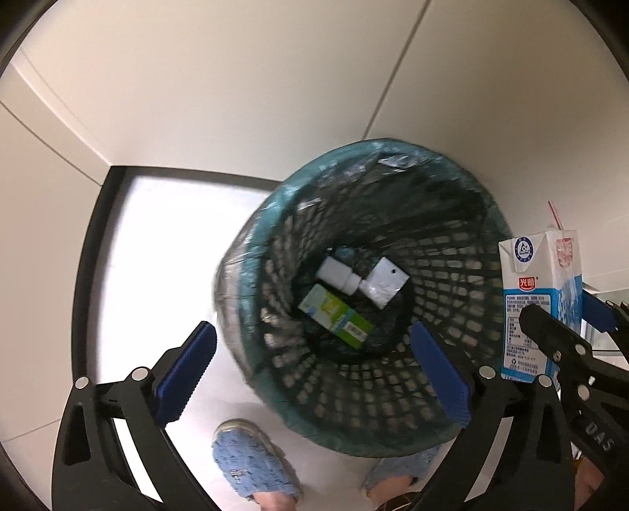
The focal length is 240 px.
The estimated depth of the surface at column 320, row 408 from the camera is 18.3 cm.
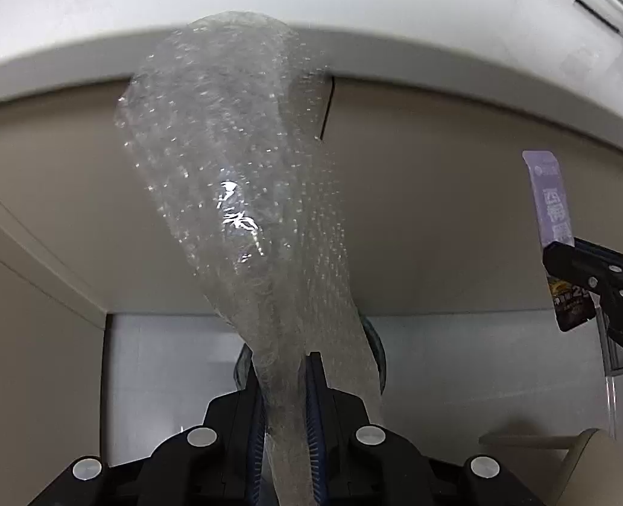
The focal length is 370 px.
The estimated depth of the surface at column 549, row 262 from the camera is 17.4 cm.
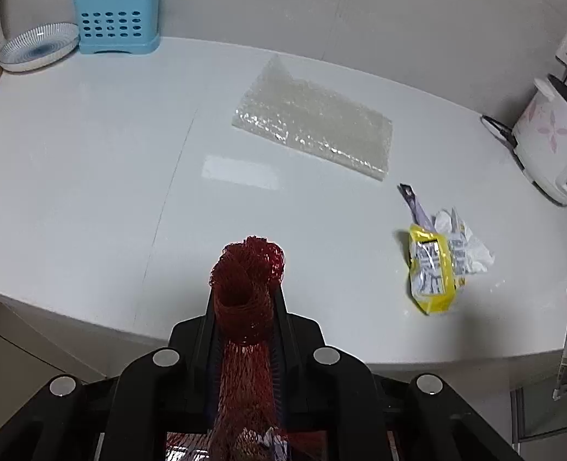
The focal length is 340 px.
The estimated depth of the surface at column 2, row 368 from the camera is 33.5 cm.
